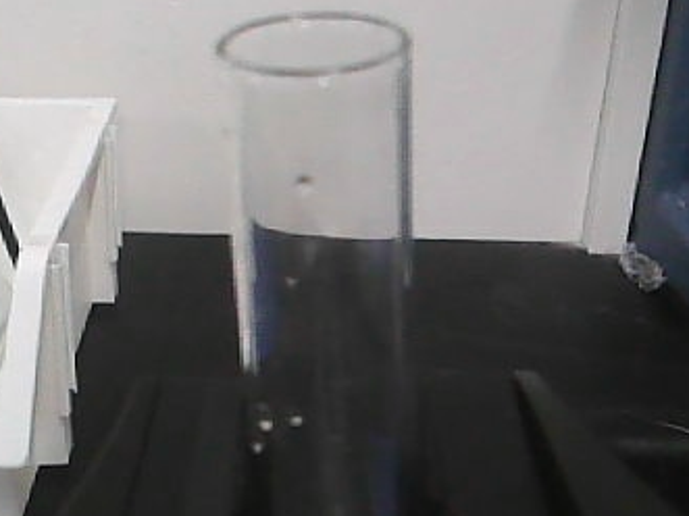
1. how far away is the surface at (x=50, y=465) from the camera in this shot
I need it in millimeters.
461 mm
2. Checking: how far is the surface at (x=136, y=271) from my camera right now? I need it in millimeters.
622 mm
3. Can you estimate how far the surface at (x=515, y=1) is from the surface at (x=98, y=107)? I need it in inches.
9.9 in
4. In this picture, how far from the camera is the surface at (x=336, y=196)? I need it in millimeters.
99 mm
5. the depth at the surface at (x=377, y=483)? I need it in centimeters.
10.4 cm
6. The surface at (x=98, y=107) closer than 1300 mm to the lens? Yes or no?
yes
